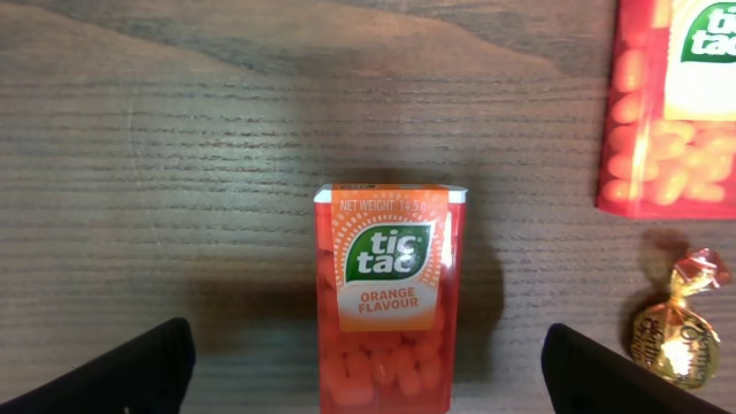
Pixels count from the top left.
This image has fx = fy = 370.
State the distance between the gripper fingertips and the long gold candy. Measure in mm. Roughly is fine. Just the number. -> 94
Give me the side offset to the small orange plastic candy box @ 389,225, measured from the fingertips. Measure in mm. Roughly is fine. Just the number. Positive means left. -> -6
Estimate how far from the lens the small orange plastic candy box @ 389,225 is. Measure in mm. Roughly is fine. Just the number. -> 92
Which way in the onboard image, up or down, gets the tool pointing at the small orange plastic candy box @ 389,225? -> up
